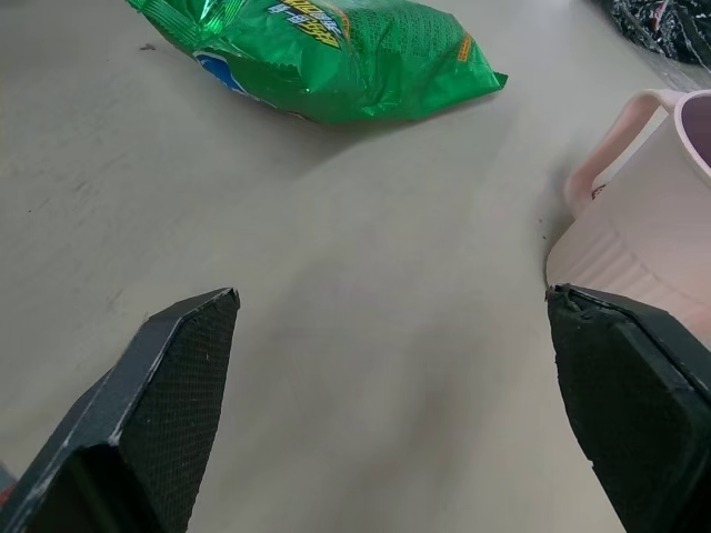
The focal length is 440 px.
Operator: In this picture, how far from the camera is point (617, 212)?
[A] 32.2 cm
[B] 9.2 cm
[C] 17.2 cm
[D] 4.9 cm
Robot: C
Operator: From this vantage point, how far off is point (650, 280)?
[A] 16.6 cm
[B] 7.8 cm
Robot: A
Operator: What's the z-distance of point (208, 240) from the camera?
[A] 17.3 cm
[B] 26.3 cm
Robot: A
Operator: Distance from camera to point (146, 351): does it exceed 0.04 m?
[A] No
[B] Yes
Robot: B
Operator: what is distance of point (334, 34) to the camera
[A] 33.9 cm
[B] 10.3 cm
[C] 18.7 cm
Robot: C
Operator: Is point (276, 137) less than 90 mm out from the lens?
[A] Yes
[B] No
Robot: B
